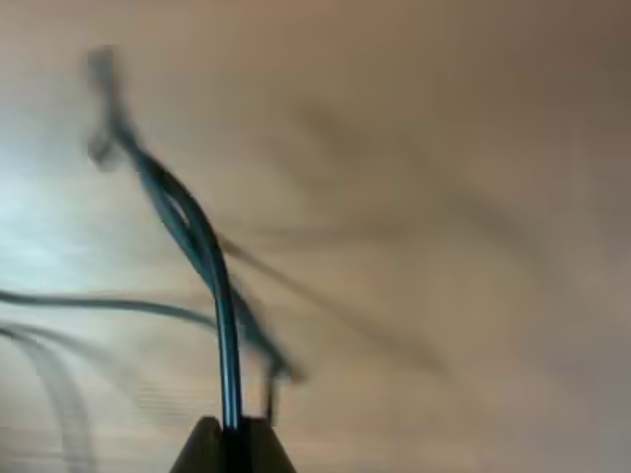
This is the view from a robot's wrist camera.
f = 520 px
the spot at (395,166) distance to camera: 25.7 cm
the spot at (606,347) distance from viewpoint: 24.3 cm
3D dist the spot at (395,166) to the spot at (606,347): 12.0 cm
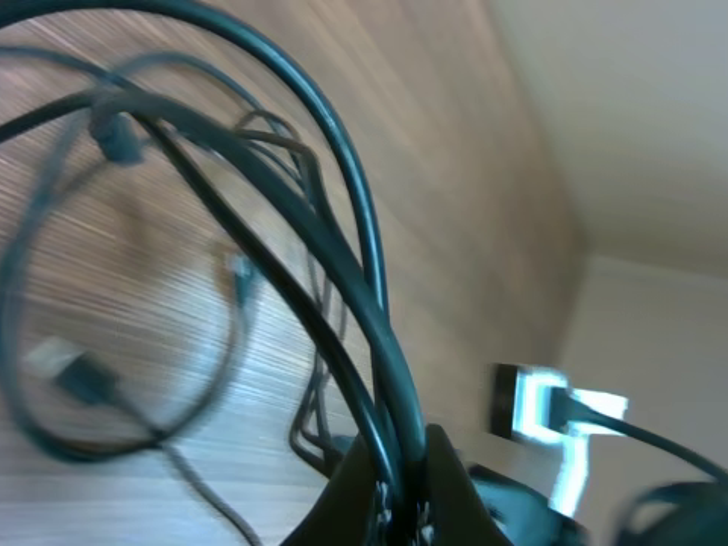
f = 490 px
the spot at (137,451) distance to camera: 28.2 cm
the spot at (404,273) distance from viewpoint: 45.1 cm
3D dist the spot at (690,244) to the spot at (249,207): 74.0 cm
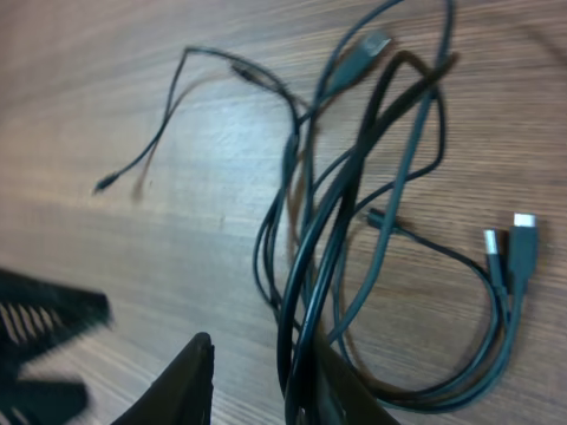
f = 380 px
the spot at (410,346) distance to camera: 23.5 cm
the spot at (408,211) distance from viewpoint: 23.9 cm
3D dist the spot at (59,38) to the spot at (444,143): 46.1 cm
